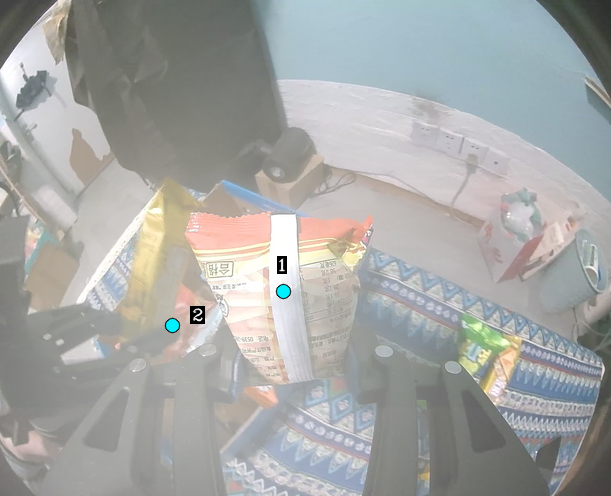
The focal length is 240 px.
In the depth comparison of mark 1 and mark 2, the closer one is mark 1.
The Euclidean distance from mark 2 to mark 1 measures 141 millimetres.
